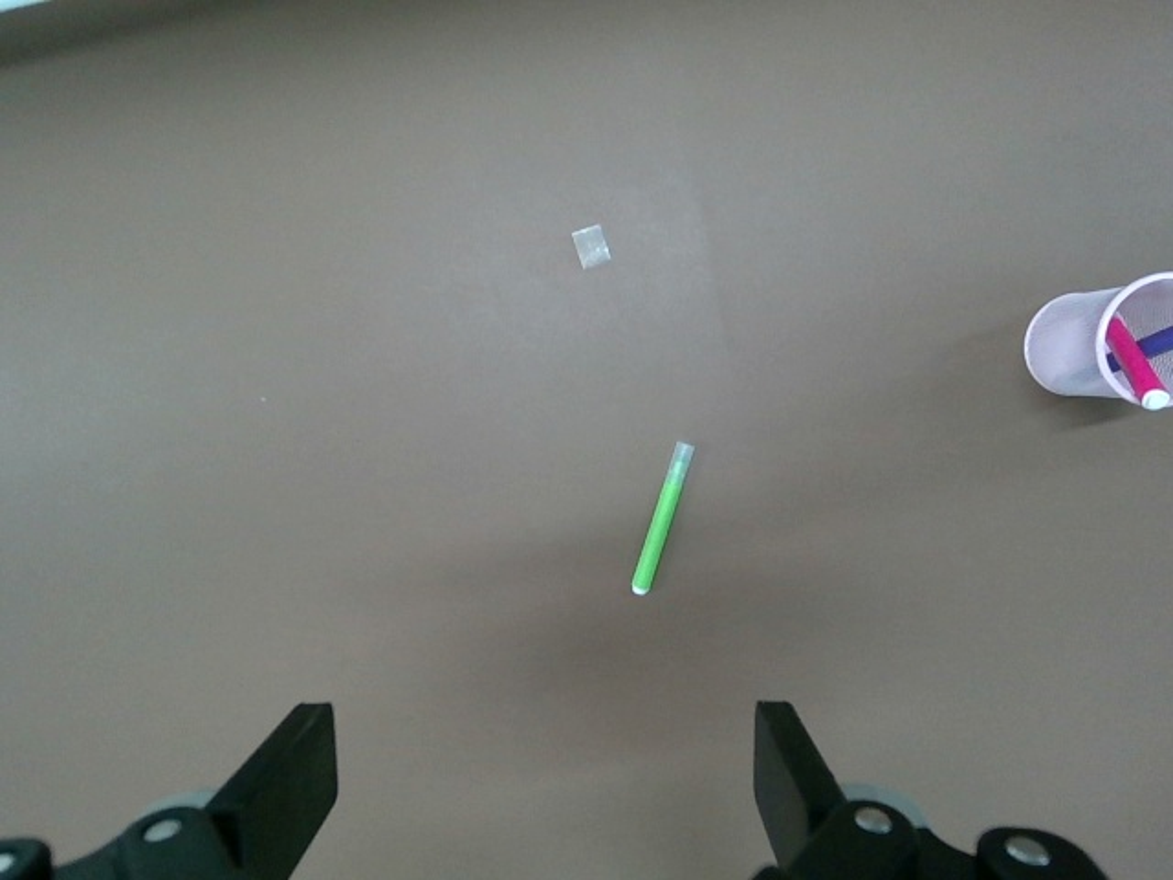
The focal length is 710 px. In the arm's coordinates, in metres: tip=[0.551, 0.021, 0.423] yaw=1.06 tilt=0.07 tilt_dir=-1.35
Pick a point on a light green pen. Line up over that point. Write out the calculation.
Light green pen: pixel (660, 519)
Where the gripper would land: (606, 453)
Gap right in the picture ≈ 0.043 m
Gap up in the picture ≈ -0.055 m
Picture right, in the arm's axes = (cos(yaw), sin(yaw)) = (cos(1.06), sin(1.06)) = (0.489, 0.872)
Picture up, in the arm's axes = (-sin(yaw), cos(yaw)) = (-0.872, 0.489)
Move = gap right × picture right + gap up × picture up = 0.043 × (0.489, 0.872) + (-0.055) × (-0.872, 0.489) = (0.069, 0.011) m
Target = tip + move = (0.551, 0.021) + (0.069, 0.011) = (0.620, 0.032) m
Distance to move = √(0.069² + 0.011²) = 0.070 m
Lined up to begin with (within 0.02 m)? 0.070 ≥ 0.02, so no
